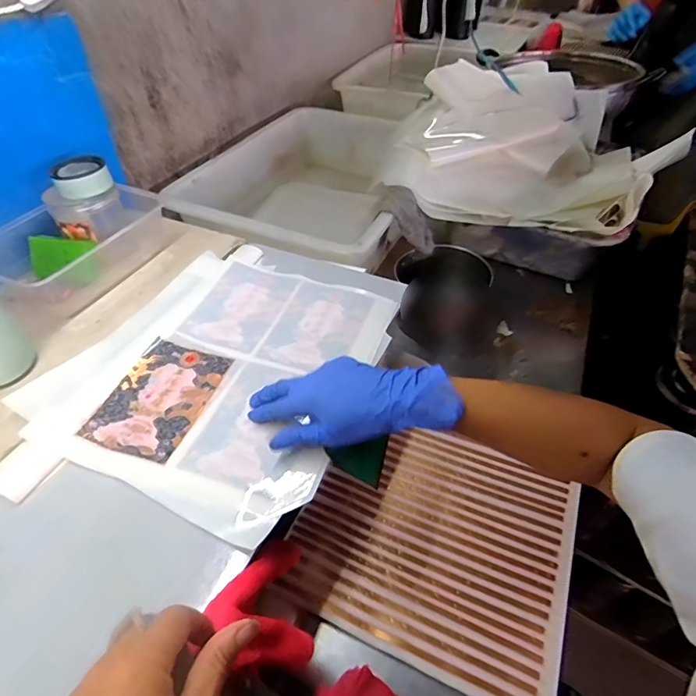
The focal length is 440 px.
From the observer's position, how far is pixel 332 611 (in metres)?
0.42

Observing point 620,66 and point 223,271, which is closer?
point 223,271

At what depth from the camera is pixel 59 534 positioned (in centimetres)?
35.6

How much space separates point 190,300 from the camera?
1.767 feet

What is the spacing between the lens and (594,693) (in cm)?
86.8

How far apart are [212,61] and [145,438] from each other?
27.45 inches

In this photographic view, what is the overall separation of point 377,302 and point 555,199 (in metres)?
0.46

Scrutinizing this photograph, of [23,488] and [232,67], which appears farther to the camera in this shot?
[232,67]

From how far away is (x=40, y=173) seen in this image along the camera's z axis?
55.4 centimetres

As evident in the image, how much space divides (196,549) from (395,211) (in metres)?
0.52

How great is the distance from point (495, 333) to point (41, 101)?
67.5 cm

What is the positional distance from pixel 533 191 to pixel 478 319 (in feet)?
0.93

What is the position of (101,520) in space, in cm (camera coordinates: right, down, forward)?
(-20.1, 14.1, 36.3)

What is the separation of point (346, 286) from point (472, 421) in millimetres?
260

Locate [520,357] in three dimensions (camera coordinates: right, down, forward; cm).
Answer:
(25.1, 1.4, 64.7)

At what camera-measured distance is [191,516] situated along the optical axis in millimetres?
359

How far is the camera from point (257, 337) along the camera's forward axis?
50.6 cm

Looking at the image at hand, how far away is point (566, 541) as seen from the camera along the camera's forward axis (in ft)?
1.51

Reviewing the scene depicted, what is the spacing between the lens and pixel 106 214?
571 mm

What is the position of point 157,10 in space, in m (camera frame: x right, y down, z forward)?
(-0.278, -0.491, 0.646)

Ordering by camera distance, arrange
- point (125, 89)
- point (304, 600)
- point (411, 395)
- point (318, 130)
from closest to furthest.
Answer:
1. point (411, 395)
2. point (304, 600)
3. point (125, 89)
4. point (318, 130)

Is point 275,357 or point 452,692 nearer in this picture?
point 452,692

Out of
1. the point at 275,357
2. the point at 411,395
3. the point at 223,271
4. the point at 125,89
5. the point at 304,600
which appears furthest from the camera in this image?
the point at 125,89
